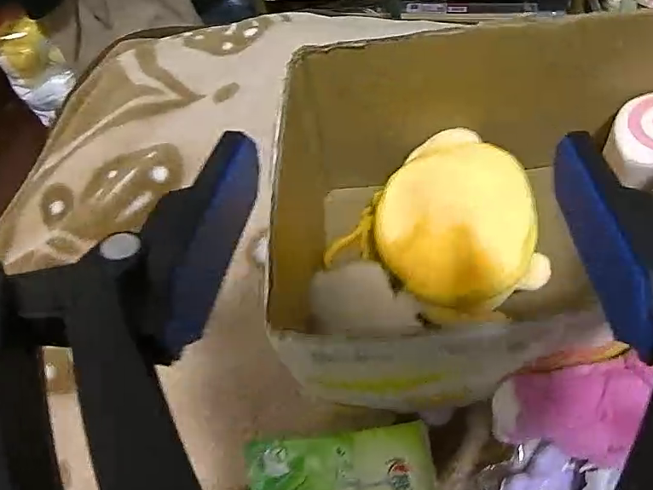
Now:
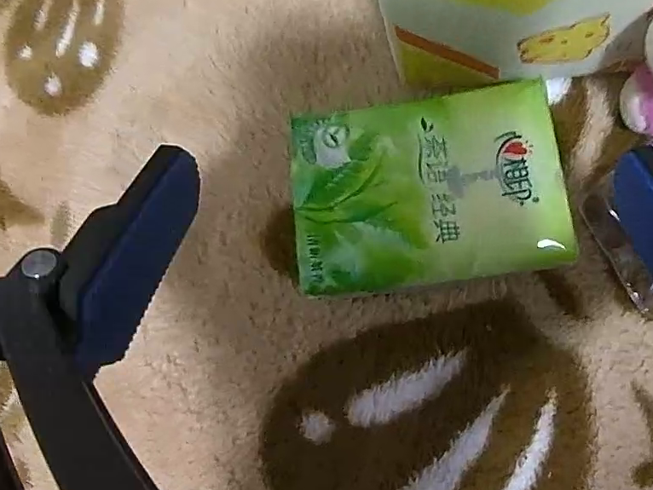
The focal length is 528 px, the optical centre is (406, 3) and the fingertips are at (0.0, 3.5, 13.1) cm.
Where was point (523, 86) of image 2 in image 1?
[407, 428]
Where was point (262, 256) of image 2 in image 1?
out of view
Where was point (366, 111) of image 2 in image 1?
[299, 440]
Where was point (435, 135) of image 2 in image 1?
[346, 459]
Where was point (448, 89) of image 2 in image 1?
[355, 421]
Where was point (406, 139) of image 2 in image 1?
[326, 460]
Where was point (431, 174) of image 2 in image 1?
[344, 482]
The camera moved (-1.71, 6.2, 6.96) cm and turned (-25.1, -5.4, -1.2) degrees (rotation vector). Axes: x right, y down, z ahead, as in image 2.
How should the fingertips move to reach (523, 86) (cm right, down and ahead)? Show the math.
Match in image 1: (407, 428)
Lens distortion: too large to triangulate
Estimated depth ≈ 14.1 cm
Right of the camera = (x - centre x) × depth / focal length = (523 - 406) × 14.1 / 528 = 3.1 cm
Down from the camera = (y - centre y) × depth / focal length = (86 - 3) × 14.1 / 528 = 2.2 cm
From the fingertips = (right, down, depth) - fingertips = (3.1, 2.2, 14.1) - (0.0, 3.5, 13.1) = (3.1, -1.3, 1.0) cm
Between the fingers? maybe
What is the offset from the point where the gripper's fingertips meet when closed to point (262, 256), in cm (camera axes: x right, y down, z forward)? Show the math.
Match in image 1: out of view, so can't triangulate
Estimated depth ≈ 15.5 cm
Right of the camera ≈ -4.7 cm
Down from the camera ≈ 8.3 cm
From the fingertips = (right, down, depth) - fingertips = (-4.7, 8.3, 15.5) - (0.0, 3.5, 13.1) = (-4.7, 4.8, 2.4) cm
Between the fingers? no
